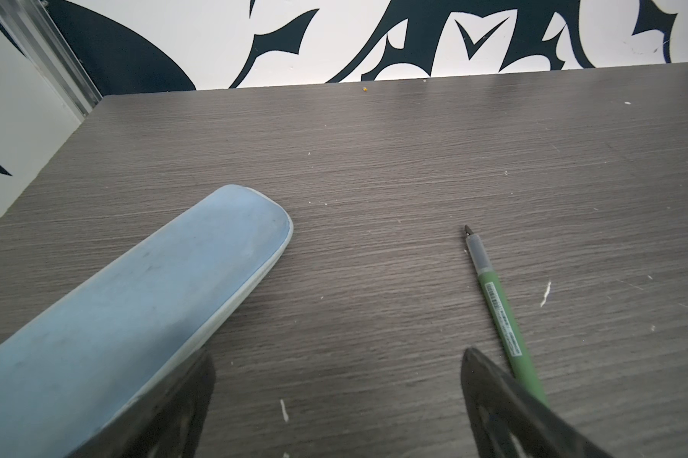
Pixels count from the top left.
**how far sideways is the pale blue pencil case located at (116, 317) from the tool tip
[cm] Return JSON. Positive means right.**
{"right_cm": -11.0}

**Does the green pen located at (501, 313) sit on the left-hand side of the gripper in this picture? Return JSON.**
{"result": false}

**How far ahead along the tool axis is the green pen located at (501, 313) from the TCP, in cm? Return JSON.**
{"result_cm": 5.9}

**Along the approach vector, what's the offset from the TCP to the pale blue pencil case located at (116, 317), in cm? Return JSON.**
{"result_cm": 3.4}

